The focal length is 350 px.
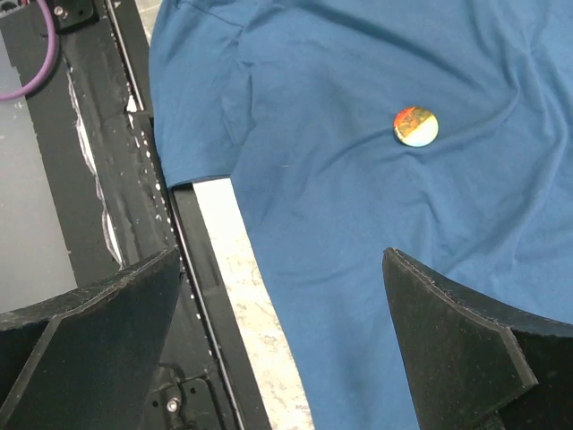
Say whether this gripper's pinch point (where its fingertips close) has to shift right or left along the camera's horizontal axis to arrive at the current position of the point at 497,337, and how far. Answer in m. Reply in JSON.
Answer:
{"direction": "right", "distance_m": 0.043}

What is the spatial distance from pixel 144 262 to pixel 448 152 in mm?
316

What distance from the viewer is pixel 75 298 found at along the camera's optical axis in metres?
0.089

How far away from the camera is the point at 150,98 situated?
0.391 metres

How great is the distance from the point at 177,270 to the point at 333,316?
8.90 inches

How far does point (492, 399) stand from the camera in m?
0.067

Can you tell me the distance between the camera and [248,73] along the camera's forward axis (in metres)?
0.375

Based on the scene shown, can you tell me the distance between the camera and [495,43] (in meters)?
0.356

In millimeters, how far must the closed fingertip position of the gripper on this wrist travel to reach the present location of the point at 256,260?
208

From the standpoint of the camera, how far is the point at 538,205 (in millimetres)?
327

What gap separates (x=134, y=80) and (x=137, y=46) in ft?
0.138

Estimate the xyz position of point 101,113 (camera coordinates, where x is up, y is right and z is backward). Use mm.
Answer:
(111, -213, -388)

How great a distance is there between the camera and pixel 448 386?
8.6 cm

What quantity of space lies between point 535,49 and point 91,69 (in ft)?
1.568

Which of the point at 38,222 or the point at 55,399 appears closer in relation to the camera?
the point at 55,399

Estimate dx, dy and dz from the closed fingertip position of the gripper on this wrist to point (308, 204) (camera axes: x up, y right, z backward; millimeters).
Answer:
(27, 20, -205)

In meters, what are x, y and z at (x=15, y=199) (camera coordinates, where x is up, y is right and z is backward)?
(0.015, -0.306, -0.383)

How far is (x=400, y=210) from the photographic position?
34.6 cm

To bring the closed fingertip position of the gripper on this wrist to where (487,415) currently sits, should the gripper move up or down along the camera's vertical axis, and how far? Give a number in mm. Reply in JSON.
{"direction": "down", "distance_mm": 23}

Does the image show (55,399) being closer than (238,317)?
Yes

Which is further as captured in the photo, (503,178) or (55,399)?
(503,178)

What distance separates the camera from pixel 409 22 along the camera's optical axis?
0.370 meters

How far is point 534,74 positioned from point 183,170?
0.370 meters

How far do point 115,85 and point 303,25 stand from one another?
0.218m

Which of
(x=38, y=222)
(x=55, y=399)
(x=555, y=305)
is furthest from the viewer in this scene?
(x=38, y=222)

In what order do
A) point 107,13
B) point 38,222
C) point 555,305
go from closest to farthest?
point 555,305
point 38,222
point 107,13

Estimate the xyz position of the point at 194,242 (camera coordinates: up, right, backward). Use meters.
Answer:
(-0.031, -0.103, -0.367)
